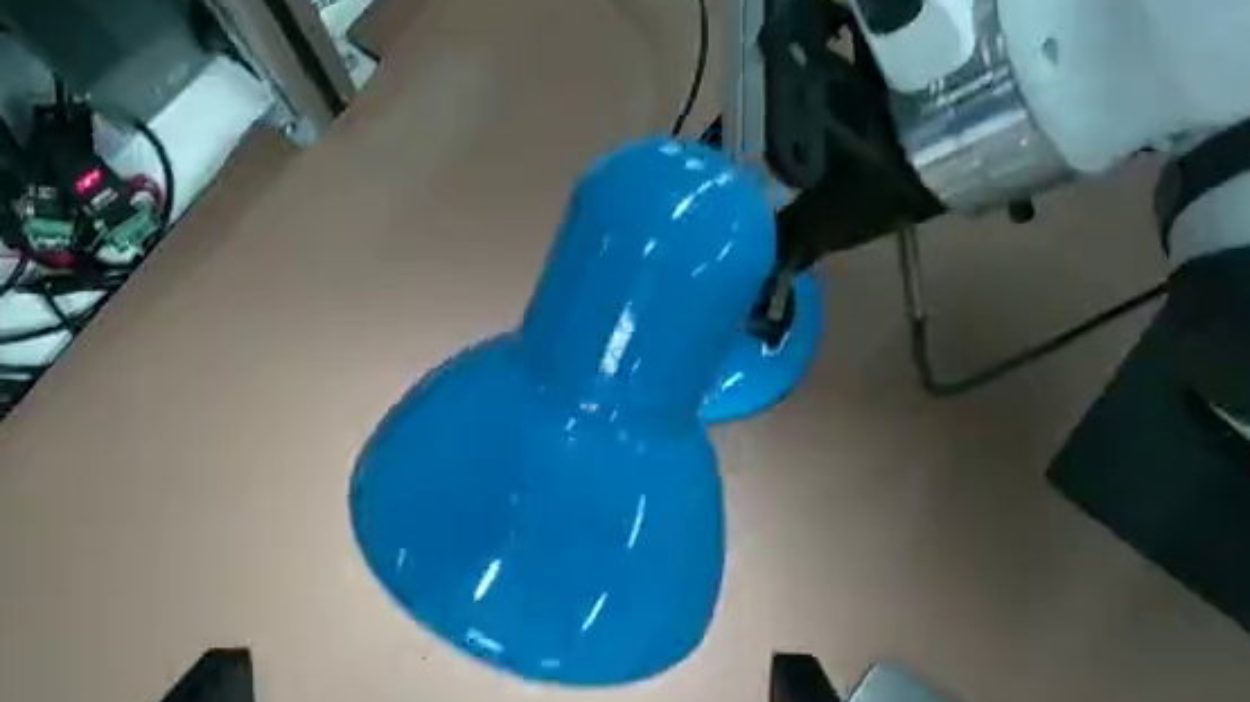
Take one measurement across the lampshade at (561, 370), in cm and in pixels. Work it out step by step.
Actual size ≈ 13.6 cm
Endpoints: (513, 673), (594, 163)
Size in pixels = √((594 - 513)² + (673 - 163)²) = 516 px
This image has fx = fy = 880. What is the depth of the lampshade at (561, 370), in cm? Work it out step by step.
Distance = focal length · actual size / size in pixels = 880 · 13.6 / 516 = 23.2 cm
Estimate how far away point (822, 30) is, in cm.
33.7
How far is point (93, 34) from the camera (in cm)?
53.7
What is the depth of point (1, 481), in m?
0.536
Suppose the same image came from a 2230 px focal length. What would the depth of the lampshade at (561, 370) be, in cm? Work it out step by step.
Distance = focal length · actual size / size in pixels = 2230 · 13.6 / 516 = 58.8 cm
